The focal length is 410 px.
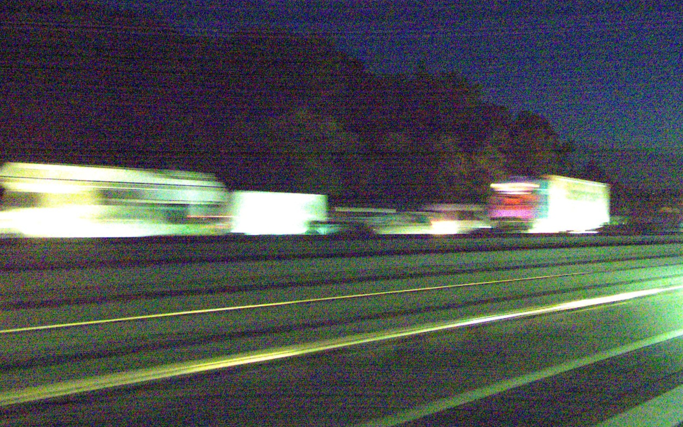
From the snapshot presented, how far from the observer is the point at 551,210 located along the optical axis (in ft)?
80.6

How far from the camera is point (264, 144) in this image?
5611 cm

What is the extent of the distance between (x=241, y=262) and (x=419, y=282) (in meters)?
1.65

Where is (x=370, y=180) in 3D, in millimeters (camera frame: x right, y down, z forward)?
(4639, -5210, 66784)

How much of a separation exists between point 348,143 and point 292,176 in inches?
817

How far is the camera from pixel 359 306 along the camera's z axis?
338 cm

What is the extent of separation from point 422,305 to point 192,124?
60269 mm

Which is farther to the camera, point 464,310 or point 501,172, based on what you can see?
point 501,172

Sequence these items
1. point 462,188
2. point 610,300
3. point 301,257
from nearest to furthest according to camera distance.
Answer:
point 301,257
point 610,300
point 462,188

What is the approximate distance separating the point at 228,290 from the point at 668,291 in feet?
26.3

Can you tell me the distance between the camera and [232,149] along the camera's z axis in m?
55.3

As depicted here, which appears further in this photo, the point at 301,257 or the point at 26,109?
the point at 26,109

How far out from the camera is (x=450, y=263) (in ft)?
12.8

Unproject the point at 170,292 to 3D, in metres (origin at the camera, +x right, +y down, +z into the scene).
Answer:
(-1.10, 0.49, 2.62)

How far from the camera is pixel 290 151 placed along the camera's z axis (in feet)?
176

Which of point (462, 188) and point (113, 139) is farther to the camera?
point (462, 188)

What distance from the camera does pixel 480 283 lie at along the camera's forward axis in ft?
13.8

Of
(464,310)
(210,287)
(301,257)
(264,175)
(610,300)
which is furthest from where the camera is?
(264,175)

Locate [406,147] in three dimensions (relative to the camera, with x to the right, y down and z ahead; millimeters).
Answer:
(11869, -11643, 75788)

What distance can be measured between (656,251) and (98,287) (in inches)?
299

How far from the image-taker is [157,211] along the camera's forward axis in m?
13.7

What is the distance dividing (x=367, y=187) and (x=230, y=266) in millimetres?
62818

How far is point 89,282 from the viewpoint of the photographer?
2.32 metres
